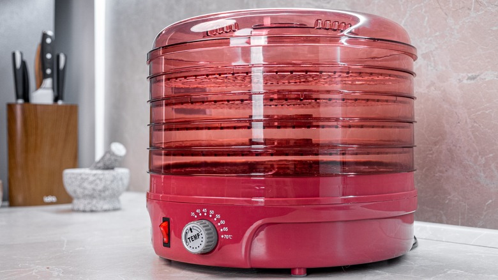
Query: Is distance camera to the red base at (289, 223) smaller than 60 centimeters?
Result: no
Query: Which is further into the scene, the red food dehydrator at (281, 139) or the knife block at (40, 151)?
Result: the knife block
Query: Along the viewing direction, how far away is pixel (193, 125) (cm)?
Result: 102.1 centimeters
Query: Work out how far the temperature dial at (199, 236) is from the knife block at (40, 151). In cm, please.
Result: 95.4 centimeters
